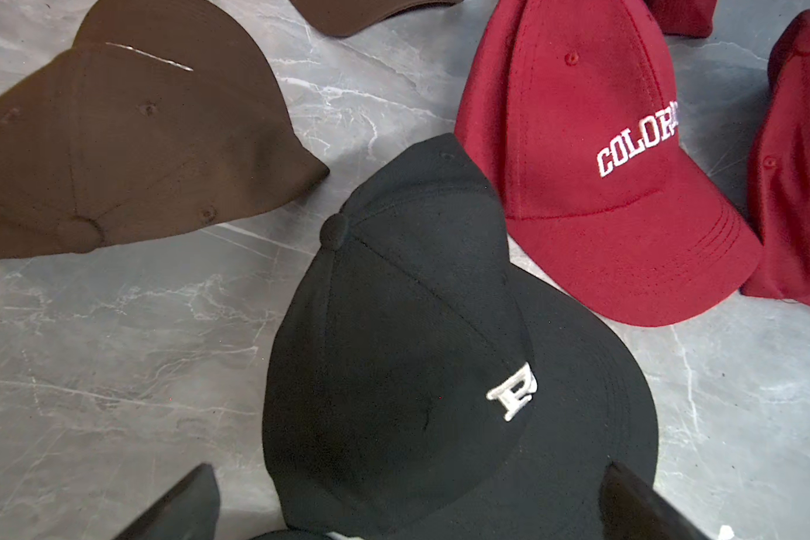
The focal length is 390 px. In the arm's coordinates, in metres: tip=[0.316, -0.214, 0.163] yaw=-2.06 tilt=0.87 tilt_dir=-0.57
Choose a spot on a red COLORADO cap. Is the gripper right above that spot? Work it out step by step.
Red COLORADO cap: at (622, 220)
Going straight down, the gripper lands at: (398, 464)
Error right in the image ≈ 0.147 m
Error up in the image ≈ 0.132 m
Image right, in the arm's axes = (cos(yaw), sin(yaw)) = (cos(-2.06), sin(-2.06)) = (-0.470, -0.883)
Image up, in the arm's axes = (-sin(yaw), cos(yaw)) = (0.883, -0.470)
Move = error right × image right + error up × image up = 0.147 × (-0.470, -0.883) + 0.132 × (0.883, -0.470) = (0.047, -0.192) m
New position = tip + move = (0.316, -0.214) + (0.047, -0.192) = (0.363, -0.406) m
Distance to move = √(0.047² + (-0.192)²) = 0.198 m
Lined up (within 0.02 m)? 0.198 ≥ 0.02, so no
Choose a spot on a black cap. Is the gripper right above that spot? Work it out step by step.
Black cap: at (458, 398)
Going straight down, the gripper lands at: (398, 464)
Error right in the image ≈ 0.024 m
Error up in the image ≈ 0.024 m
Image right, in the arm's axes = (cos(yaw), sin(yaw)) = (cos(-2.06), sin(-2.06)) = (-0.470, -0.883)
Image up, in the arm's axes = (-sin(yaw), cos(yaw)) = (0.883, -0.470)
Move = error right × image right + error up × image up = 0.024 × (-0.470, -0.883) + 0.024 × (0.883, -0.470) = (0.010, -0.032) m
New position = tip + move = (0.316, -0.214) + (0.010, -0.032) = (0.326, -0.246) m
Distance to move = √(0.010² + (-0.032)²) = 0.034 m
Lined up (within 0.02 m)? 0.034 ≥ 0.02, so no
